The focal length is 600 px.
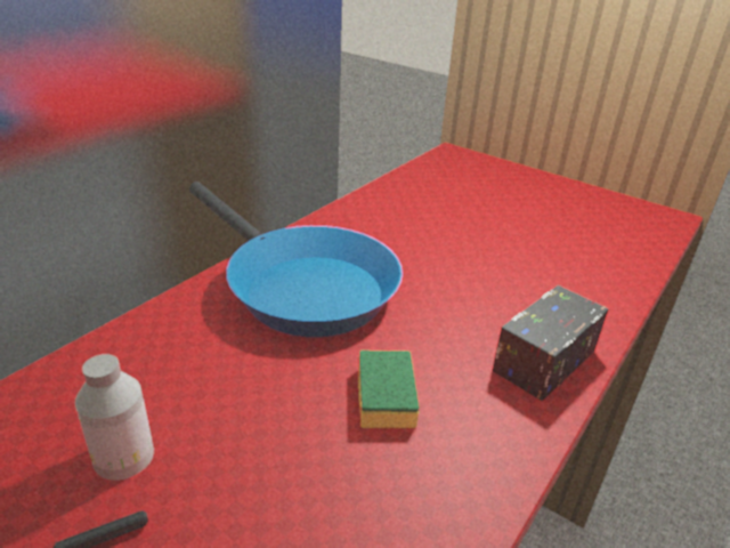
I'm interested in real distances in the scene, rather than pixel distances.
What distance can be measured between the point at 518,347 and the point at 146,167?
0.79 m

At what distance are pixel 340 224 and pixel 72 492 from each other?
23.47 inches

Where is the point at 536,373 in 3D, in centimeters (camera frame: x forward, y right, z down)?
(68.8, 19.6, 11.4)

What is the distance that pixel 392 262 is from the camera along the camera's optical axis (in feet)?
2.84

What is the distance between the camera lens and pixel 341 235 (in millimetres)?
926

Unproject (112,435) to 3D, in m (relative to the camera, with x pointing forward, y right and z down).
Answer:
(0.550, -0.230, 0.147)

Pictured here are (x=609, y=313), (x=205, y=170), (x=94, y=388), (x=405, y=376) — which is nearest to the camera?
(x=94, y=388)

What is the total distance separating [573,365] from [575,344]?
0.04 m

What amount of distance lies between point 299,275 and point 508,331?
0.33m

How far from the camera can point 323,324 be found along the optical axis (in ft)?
2.44

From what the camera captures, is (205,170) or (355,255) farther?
(205,170)

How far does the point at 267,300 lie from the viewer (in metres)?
0.83

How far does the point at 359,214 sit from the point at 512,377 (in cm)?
45.9

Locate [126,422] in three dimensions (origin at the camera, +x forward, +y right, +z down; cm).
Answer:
(55.1, -21.8, 13.6)

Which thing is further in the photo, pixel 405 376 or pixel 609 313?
pixel 609 313

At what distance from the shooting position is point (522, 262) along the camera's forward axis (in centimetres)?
95.7

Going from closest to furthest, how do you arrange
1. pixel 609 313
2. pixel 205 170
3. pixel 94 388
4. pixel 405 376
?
1. pixel 94 388
2. pixel 405 376
3. pixel 609 313
4. pixel 205 170

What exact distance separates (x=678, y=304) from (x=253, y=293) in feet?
7.46

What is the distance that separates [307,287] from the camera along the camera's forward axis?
0.86 metres

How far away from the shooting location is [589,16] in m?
1.09

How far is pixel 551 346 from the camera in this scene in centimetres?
67.3

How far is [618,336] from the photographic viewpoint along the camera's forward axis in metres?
0.81

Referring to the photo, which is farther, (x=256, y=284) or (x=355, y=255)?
(x=355, y=255)
